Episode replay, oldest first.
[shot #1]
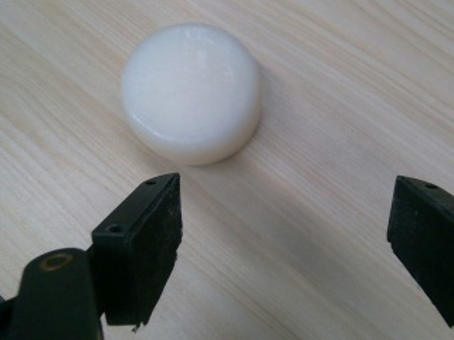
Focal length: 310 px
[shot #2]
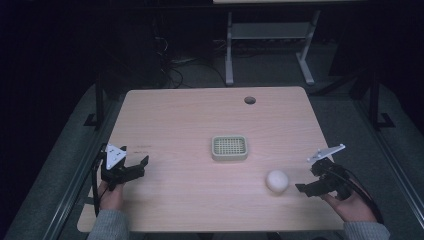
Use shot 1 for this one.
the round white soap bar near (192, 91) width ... 0.062 metres
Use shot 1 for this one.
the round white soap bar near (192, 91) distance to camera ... 0.135 metres
